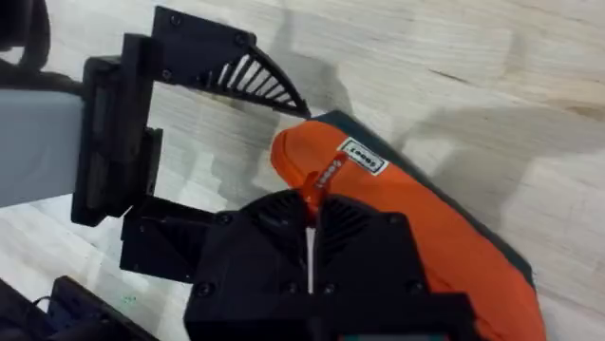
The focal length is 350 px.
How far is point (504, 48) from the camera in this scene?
0.875 ft

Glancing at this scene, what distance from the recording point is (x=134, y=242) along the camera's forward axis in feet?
0.768

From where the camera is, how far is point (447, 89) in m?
0.283

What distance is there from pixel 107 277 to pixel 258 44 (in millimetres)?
338

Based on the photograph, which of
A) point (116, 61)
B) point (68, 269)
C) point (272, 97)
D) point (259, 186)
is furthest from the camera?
point (68, 269)

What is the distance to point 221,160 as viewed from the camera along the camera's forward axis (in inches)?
14.35

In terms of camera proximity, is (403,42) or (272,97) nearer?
(272,97)

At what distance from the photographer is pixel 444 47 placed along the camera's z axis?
0.282 m

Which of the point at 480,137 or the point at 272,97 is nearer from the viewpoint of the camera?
the point at 272,97

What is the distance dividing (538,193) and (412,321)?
8.85 inches

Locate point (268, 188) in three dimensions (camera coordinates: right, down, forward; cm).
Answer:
(-3.4, 1.8, 34.8)

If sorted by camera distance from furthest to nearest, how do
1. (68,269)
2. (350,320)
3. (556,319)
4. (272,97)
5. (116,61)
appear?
(68,269), (556,319), (272,97), (116,61), (350,320)

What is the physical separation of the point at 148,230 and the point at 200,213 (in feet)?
0.113

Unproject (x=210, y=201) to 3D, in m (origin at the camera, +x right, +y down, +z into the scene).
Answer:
(-0.098, 0.033, 0.373)

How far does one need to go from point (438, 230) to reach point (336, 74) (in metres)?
0.166

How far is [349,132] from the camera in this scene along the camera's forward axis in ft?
0.973

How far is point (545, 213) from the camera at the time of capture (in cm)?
26.5

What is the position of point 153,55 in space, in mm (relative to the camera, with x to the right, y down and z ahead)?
(-81, -62, 188)

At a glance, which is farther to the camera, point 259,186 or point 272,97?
point 259,186

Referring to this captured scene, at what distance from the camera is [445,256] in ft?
0.707

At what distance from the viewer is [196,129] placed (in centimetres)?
37.3

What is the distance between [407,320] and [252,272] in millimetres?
54

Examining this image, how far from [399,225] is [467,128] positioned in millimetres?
174
